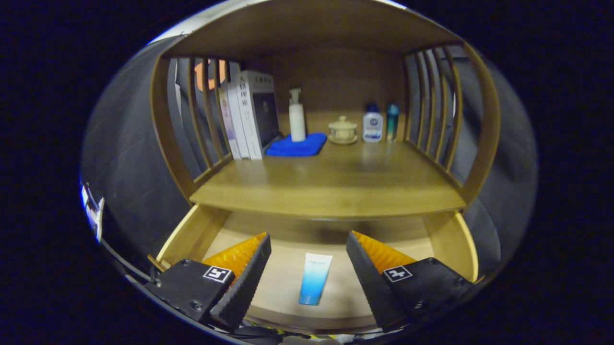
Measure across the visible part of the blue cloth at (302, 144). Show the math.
Physical size ≈ 14.5 cm
Opposite edges: (269, 147), (323, 143)
Apparent size = sqrt((323 - 269)^2 + (147 - 143)^2) = 54 px
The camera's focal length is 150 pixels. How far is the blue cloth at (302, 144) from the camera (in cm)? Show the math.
Depth = focal length * physical size / apparent size = 150 * 14.5 / 54 = 40.3 cm
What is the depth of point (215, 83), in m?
0.26
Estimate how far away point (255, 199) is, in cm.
23.1
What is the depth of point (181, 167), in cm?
21.6
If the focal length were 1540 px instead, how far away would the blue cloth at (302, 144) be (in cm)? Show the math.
Depth = focal length * physical size / apparent size = 1540 * 14.5 / 54 = 413.5 cm
